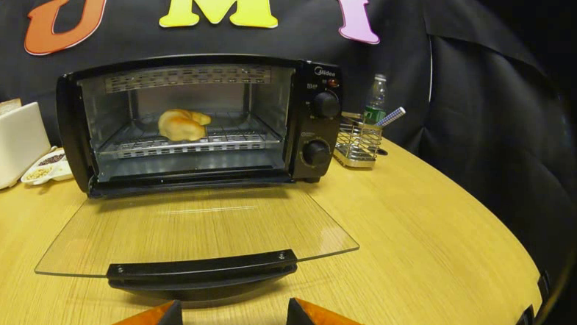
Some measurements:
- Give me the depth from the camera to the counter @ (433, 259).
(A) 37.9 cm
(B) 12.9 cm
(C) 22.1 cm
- C
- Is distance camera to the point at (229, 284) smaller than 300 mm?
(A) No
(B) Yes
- B
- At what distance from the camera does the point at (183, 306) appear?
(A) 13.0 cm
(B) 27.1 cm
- A
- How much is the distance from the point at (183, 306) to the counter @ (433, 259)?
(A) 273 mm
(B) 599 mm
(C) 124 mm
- A
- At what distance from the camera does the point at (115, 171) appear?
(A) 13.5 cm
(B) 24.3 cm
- B
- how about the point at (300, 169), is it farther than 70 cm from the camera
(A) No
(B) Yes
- A
